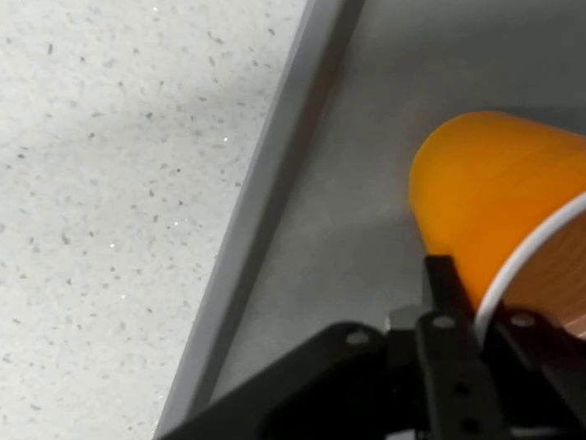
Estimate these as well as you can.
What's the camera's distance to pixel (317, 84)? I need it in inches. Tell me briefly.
Looks like 8.8 inches.

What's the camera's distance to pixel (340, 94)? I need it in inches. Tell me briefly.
Looks like 9.0 inches.

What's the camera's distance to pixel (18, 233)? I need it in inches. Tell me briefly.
Looks like 9.9 inches.

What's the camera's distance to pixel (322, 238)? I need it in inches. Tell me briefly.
Looks like 10.1 inches.

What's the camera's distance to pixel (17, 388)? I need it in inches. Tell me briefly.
Looks like 11.2 inches.

